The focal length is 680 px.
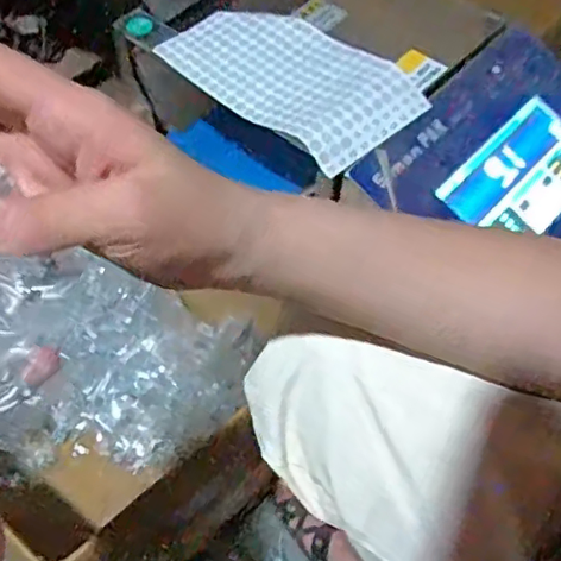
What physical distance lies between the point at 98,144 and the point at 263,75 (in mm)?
402

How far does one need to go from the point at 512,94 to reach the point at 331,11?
0.190 metres

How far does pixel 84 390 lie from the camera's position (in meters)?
0.784

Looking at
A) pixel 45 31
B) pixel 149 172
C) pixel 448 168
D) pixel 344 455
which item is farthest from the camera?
pixel 45 31

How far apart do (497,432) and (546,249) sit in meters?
0.099

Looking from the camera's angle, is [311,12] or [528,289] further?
[311,12]

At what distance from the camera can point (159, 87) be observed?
2.357 feet

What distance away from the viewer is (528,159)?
0.625 metres

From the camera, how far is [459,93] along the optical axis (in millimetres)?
626

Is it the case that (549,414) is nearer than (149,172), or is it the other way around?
(149,172)

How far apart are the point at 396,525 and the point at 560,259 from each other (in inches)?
6.58

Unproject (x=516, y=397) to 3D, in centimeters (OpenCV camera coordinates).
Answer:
(12.4, 6.3, 36.9)

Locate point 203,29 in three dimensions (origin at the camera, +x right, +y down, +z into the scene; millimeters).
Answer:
(-74, -237, 668)

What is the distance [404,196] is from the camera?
1.876ft

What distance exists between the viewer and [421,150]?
597 mm

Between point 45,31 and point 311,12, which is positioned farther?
point 45,31

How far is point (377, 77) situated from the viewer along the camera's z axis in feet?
1.993

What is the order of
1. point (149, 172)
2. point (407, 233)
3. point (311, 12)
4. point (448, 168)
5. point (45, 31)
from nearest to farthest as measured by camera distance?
point (149, 172), point (407, 233), point (448, 168), point (311, 12), point (45, 31)

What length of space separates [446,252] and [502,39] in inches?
15.69

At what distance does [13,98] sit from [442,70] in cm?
46.8

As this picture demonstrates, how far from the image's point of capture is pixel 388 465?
371 millimetres

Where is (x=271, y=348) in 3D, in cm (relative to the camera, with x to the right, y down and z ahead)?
(-0.6, 4.0, 39.3)

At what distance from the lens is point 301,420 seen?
392mm
